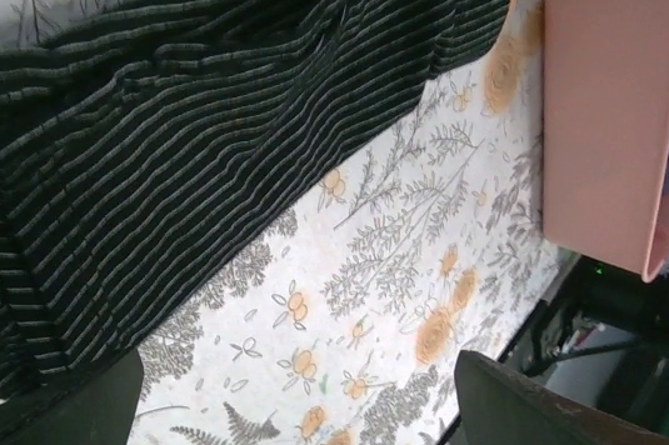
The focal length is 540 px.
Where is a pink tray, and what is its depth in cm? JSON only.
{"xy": [648, 48], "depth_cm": 30.0}
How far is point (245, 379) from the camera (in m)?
0.26
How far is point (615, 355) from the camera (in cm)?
77.8
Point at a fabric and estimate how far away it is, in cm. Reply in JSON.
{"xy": [133, 139], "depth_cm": 16.1}
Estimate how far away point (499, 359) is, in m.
0.48
